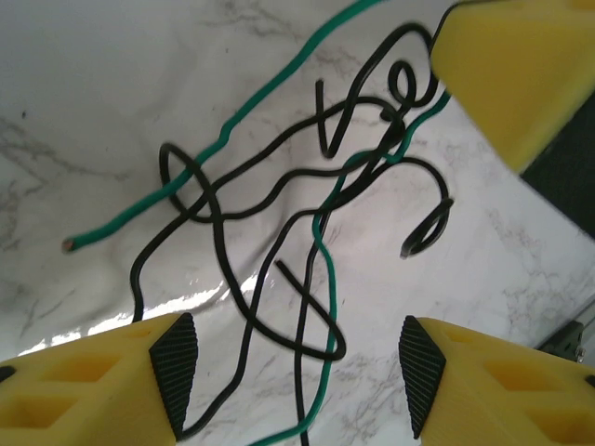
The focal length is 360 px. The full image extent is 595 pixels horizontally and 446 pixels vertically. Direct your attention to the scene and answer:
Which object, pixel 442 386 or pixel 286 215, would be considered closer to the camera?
pixel 442 386

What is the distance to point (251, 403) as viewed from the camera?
155 millimetres

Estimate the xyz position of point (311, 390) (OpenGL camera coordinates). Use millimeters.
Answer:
(8, -82, -176)

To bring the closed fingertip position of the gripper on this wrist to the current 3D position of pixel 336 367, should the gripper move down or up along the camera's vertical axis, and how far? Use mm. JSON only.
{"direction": "down", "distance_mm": 44}

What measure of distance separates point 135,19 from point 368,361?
187mm

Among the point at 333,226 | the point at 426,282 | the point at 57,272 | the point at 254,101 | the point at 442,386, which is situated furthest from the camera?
the point at 426,282

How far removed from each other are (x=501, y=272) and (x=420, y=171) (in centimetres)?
14.0

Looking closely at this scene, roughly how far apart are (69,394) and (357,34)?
0.15 meters

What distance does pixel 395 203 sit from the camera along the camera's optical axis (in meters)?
0.19

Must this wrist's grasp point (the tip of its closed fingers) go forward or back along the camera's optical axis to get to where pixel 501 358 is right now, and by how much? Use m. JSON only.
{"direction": "back", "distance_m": 0.024}

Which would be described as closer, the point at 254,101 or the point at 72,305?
the point at 72,305

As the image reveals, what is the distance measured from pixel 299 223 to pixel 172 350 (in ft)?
0.27

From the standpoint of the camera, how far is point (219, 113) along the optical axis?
0.405 ft

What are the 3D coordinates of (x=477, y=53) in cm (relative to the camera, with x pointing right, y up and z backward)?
(4.2, 3.9, -8.4)

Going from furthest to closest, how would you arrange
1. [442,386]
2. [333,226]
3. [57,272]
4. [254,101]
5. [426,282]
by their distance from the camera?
[426,282], [333,226], [254,101], [57,272], [442,386]

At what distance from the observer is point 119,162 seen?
0.11 m

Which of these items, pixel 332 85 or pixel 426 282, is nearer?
pixel 332 85

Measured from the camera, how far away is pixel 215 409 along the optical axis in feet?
0.47

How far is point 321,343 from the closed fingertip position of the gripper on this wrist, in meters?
0.08

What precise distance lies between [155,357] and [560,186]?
97 millimetres

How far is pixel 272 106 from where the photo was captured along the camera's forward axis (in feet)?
0.44

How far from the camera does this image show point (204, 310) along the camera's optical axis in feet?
0.44

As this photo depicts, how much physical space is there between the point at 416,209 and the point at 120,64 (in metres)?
0.15

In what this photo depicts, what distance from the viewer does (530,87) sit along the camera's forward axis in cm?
7.6

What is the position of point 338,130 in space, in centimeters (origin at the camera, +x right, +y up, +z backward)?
(1.8, 3.7, -14.8)

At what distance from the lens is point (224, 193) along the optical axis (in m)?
0.13

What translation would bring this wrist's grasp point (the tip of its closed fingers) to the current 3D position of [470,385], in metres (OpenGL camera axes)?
(0.029, 0.002, 0.033)
